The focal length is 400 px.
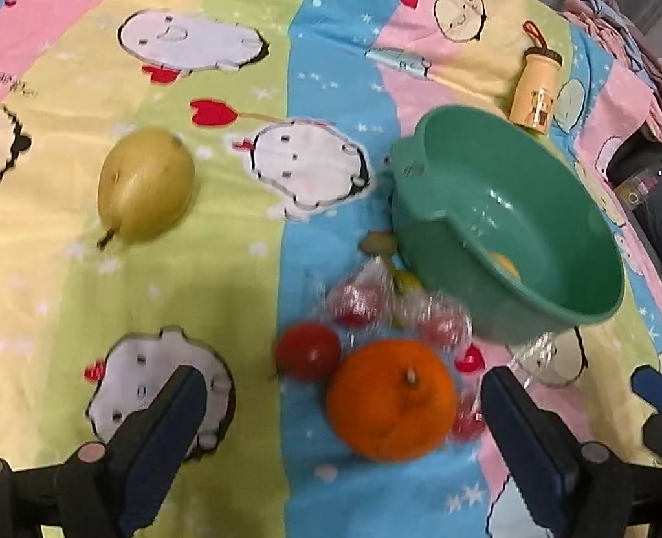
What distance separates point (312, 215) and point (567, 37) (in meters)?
0.65

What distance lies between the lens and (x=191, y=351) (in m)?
0.19

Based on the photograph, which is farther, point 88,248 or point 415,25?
point 415,25

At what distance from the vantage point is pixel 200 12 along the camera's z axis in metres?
0.40

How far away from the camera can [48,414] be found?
0.14 m

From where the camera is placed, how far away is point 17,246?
6.85 inches

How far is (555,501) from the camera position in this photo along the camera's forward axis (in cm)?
6.1

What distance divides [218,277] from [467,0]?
1.724 ft

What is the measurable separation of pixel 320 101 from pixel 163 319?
26.8cm

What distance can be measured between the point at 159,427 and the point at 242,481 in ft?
0.32

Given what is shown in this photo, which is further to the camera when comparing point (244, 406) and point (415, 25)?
point (415, 25)

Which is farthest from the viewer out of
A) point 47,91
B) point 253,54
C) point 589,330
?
point 253,54

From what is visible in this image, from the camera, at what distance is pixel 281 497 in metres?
0.16

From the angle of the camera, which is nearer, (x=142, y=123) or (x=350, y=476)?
(x=350, y=476)

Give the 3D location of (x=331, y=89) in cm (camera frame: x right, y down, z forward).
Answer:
(-0.1, -18.8, 38.6)

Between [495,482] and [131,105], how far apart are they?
1.215 ft

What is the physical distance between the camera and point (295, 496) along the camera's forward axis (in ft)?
0.54

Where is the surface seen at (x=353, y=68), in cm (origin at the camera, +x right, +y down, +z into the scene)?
(2.6, -24.6, 44.2)

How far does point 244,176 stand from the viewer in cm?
27.0

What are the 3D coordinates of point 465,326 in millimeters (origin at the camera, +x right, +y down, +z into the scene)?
(85, 37, 238)

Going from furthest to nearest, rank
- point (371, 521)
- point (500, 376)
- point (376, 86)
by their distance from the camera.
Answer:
point (376, 86) > point (371, 521) > point (500, 376)

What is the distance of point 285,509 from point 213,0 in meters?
0.54

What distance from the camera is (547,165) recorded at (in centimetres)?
33.2
